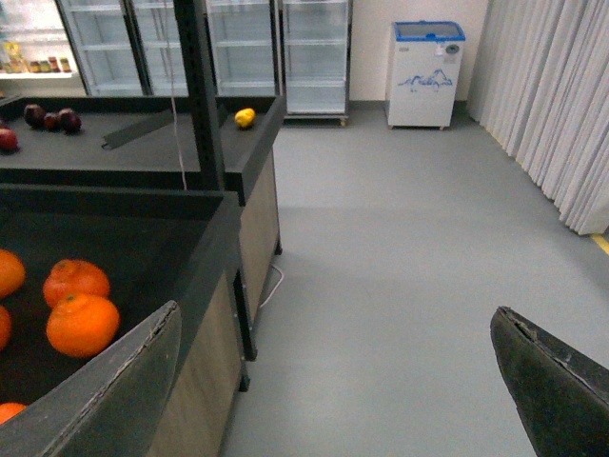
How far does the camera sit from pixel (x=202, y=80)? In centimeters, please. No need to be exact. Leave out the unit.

78

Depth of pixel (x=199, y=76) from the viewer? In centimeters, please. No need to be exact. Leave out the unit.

78

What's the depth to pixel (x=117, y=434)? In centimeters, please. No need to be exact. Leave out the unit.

7

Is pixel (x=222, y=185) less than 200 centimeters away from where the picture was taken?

yes

